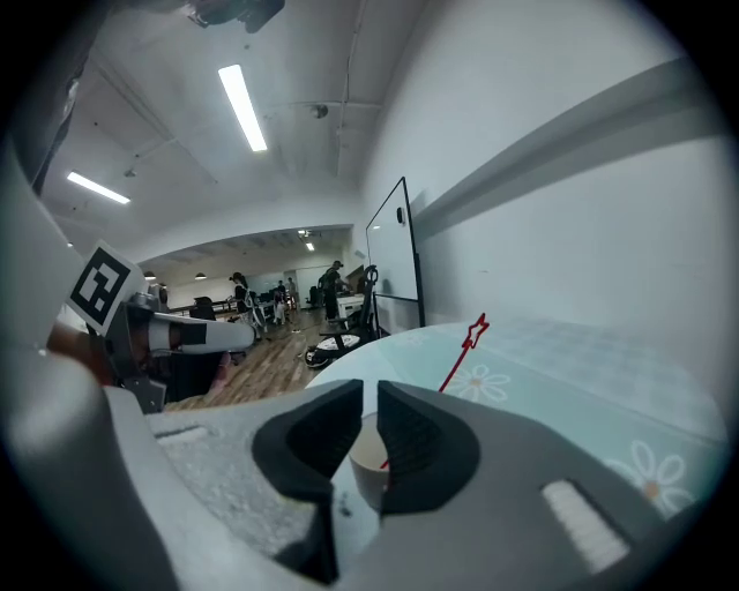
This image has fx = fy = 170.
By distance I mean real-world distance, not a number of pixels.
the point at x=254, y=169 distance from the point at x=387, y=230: 2.96 metres
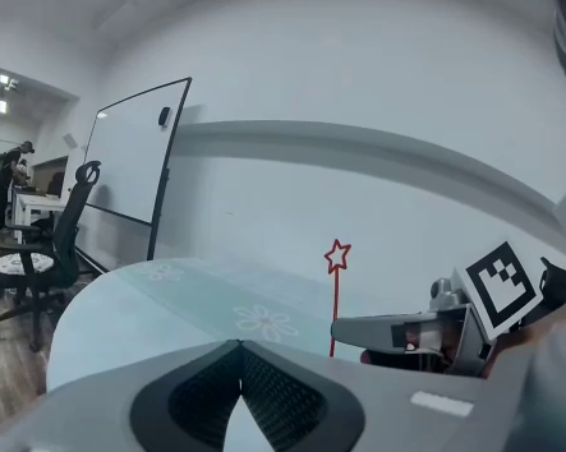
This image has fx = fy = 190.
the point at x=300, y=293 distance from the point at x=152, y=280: 0.52 metres
